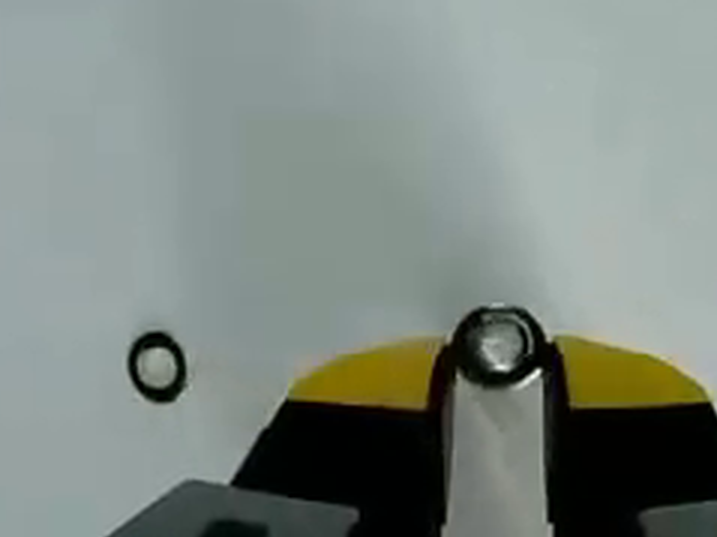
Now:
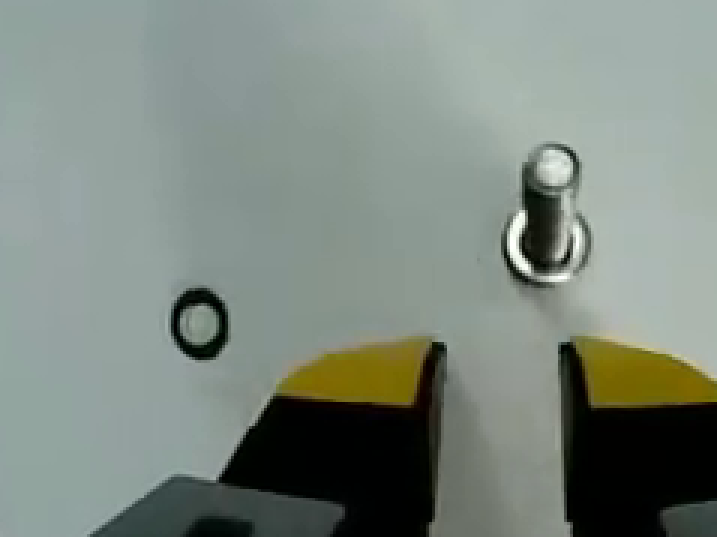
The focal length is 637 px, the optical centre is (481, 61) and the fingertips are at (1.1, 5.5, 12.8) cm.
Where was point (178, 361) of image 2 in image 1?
[136, 403]
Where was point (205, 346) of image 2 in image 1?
[164, 389]
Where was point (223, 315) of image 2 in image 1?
[180, 361]
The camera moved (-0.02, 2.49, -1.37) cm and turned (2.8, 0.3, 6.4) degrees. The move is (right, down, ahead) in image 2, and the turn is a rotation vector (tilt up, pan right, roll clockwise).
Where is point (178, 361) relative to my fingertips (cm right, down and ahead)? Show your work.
Same point in image 1: (136, 403)
Lens distortion: too large to triangulate
Estimated depth ≈ 13.5 cm
Right of the camera ≈ -7.7 cm
Down from the camera ≈ 7.6 cm
From the fingertips = (right, down, depth) − fingertips = (-7.7, 7.6, 13.5) − (1.1, 5.5, 12.8) = (-8.8, 2.1, 0.7) cm
Is that point where the fingertips would close? no
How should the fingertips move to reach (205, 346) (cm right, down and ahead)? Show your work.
Same point in image 1: (164, 389)
Lens distortion: too large to triangulate
Estimated depth ≈ 13.7 cm
Right of the camera ≈ -6.9 cm
Down from the camera ≈ 7.1 cm
From the fingertips = (right, down, depth) − fingertips = (-6.9, 7.1, 13.7) − (1.1, 5.5, 12.8) = (-8.0, 1.6, 0.9) cm
Is that point where the fingertips would close? no
